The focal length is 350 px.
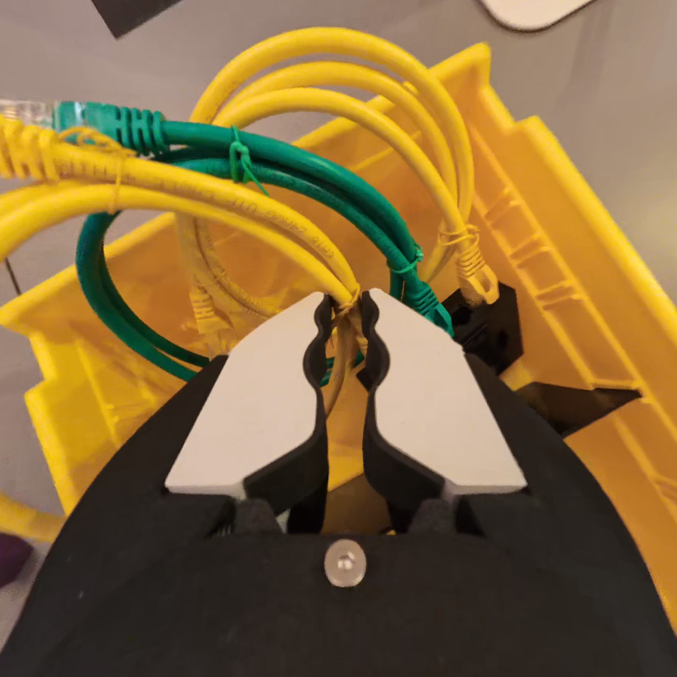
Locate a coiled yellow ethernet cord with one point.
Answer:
[167, 195]

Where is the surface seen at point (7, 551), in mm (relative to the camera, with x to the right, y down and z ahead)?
(-213, 136, 237)

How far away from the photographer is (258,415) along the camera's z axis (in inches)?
3.06

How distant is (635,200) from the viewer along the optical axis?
0.209 metres

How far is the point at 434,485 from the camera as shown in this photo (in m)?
0.064

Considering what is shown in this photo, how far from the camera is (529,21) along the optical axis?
22.2 centimetres

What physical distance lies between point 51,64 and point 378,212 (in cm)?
32.7

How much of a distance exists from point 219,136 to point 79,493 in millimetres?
130

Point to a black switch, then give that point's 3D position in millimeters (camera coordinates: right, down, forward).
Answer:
(489, 329), at (76, -5, 171)

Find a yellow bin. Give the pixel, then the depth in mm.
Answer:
(561,267), 138 mm

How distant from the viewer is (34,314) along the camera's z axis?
0.138 metres

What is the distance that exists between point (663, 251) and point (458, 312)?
0.491 feet

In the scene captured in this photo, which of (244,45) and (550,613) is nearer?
(550,613)

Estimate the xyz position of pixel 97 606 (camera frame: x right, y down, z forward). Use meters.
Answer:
(-0.033, 0.036, 0.051)

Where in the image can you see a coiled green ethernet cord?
[292,164]

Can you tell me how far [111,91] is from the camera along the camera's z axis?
0.847ft

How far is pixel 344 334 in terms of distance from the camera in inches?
5.60

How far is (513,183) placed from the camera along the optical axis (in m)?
0.139

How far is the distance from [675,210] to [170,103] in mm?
351
